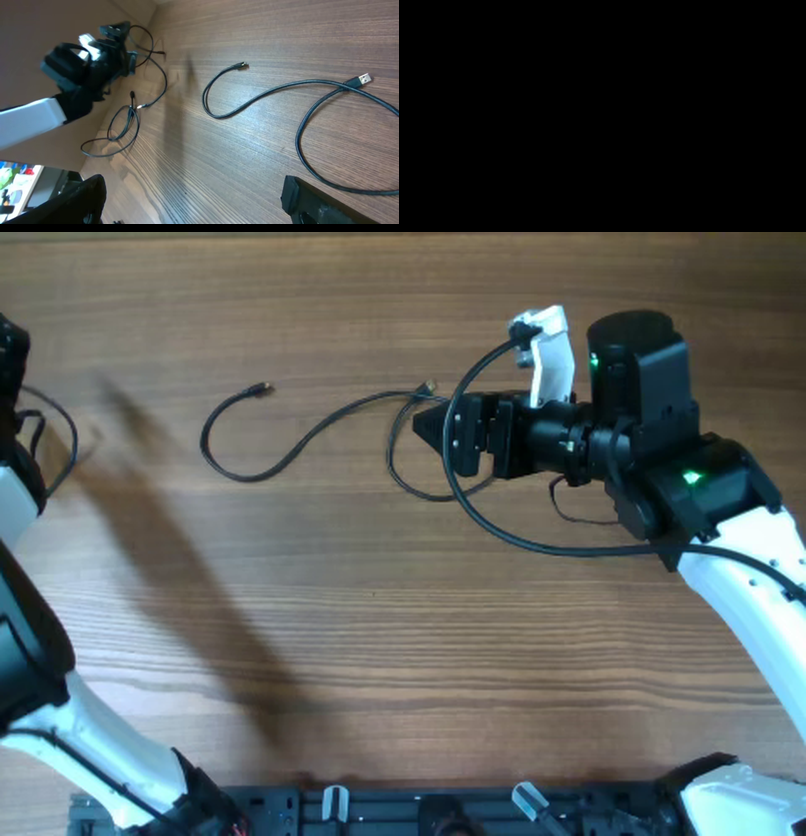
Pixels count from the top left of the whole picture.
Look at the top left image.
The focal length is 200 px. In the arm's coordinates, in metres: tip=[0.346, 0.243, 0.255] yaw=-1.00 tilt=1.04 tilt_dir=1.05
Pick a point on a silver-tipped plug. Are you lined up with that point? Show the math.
Silver-tipped plug: pixel (365, 79)
Spot straight below the gripper: (316, 200)
Offset right in the image ≈ 0.099 m
Offset up in the image ≈ 0.158 m
Image right, in the arm's axes = (cos(yaw), sin(yaw)) = (cos(-1.00), sin(-1.00)) = (0.540, -0.841)
Image up, in the arm's axes = (-sin(yaw), cos(yaw)) = (0.841, 0.540)
Move = offset right × image right + offset up × image up = 0.099 × (0.540, -0.841) + 0.158 × (0.841, 0.540) = (0.186, 0.002) m
New position = tip + move = (0.346, 0.243) + (0.186, 0.002) = (0.532, 0.245) m
Length of the move = √(0.186² + 0.002²) = 0.186 m
Lined up (within 0.02 m)? 0.186 ≥ 0.02, so no
